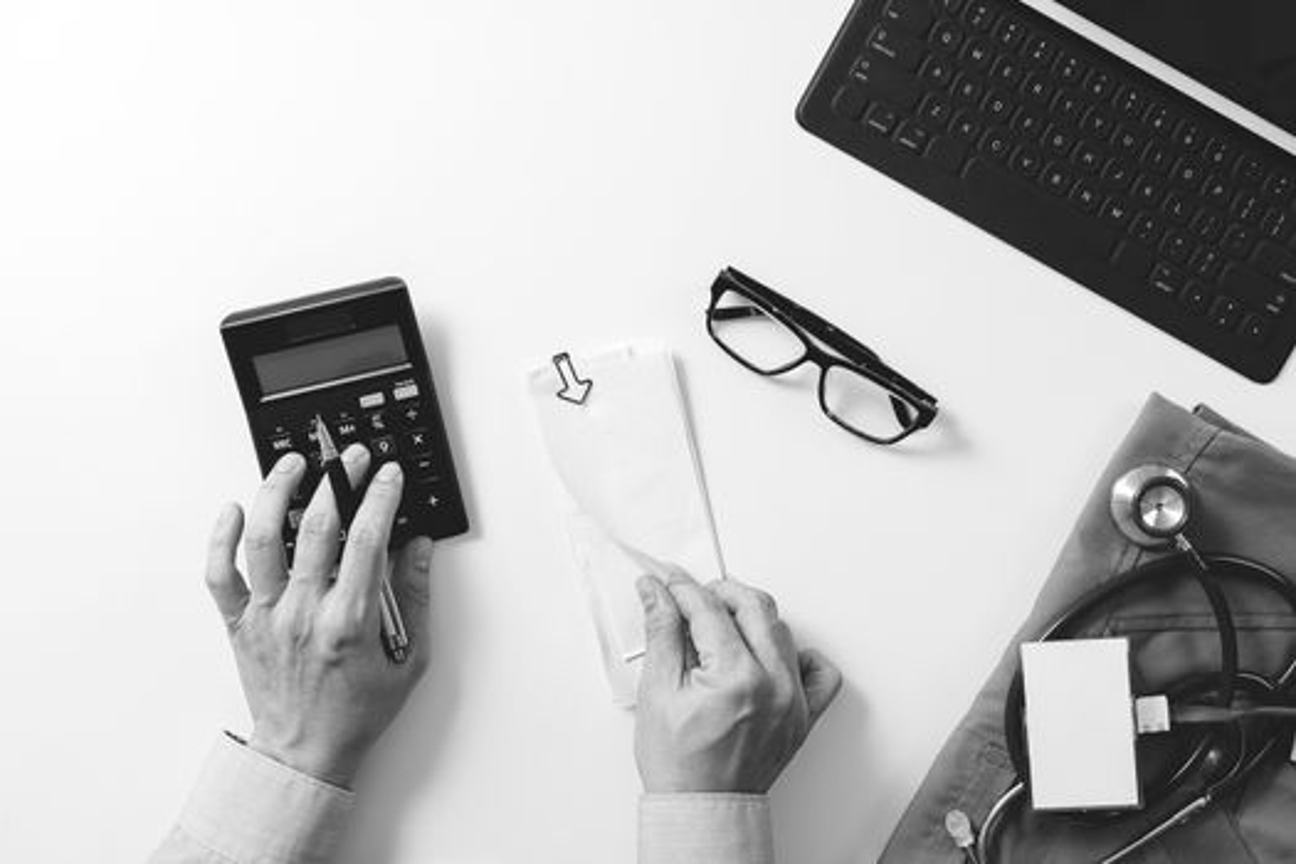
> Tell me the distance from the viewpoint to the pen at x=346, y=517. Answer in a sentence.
It's 1048 mm away.
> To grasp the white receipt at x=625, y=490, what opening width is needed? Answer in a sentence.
It's about 77 mm across.
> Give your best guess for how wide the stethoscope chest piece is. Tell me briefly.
About 44 mm across.
